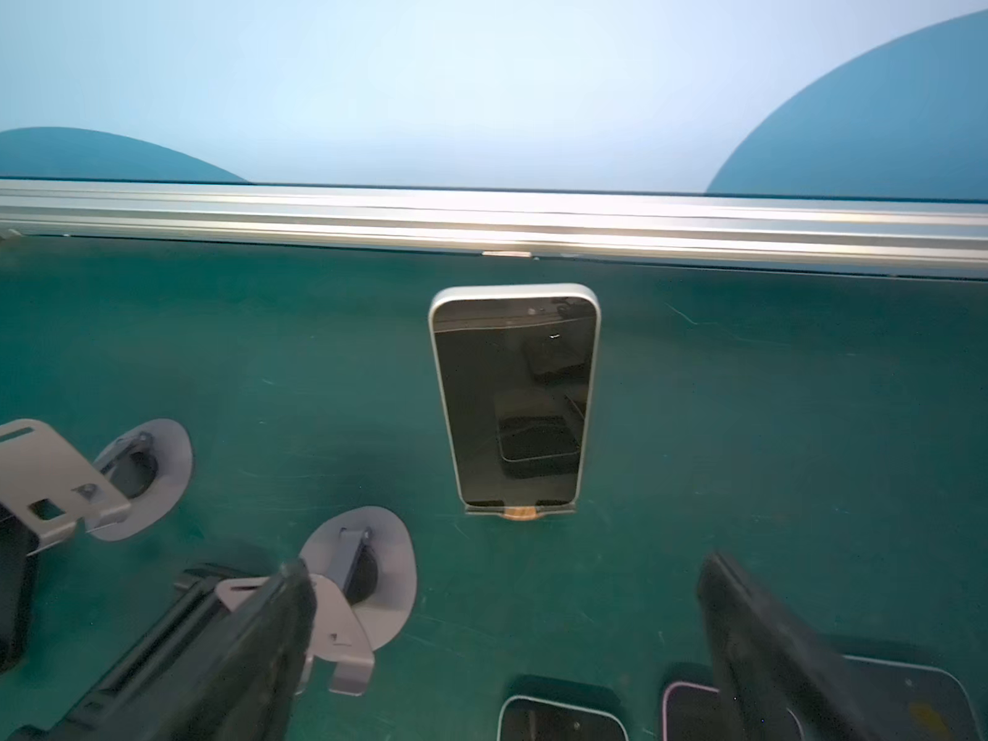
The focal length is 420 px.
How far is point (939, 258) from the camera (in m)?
0.28
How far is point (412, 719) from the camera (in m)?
0.24
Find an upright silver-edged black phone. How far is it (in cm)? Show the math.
Pixel: (515, 398)
Edges: (443, 401), (590, 401)
Apparent size = 590 - 443 = 147 px
Actual size ~ 7.0 cm
Depth = focal length * actual size / apparent size = 420 * 7.0 / 147 = 20.0 cm
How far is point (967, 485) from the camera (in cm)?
27.6
